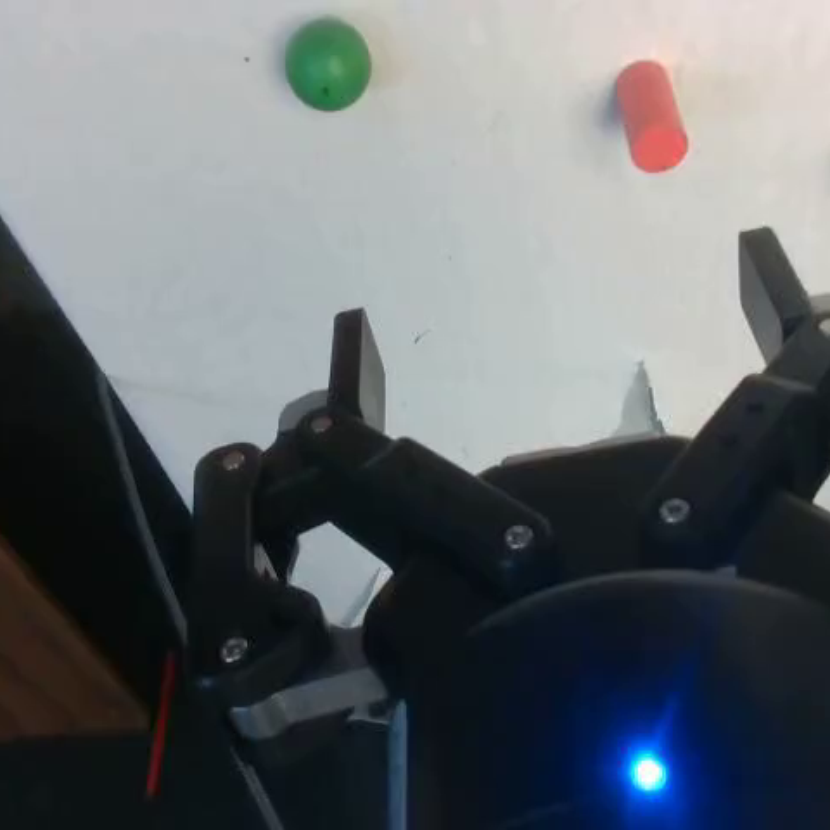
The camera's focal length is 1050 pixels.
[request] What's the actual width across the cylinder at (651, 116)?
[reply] Around 2.8 centimetres
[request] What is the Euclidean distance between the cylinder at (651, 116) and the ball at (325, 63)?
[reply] Around 16.3 centimetres
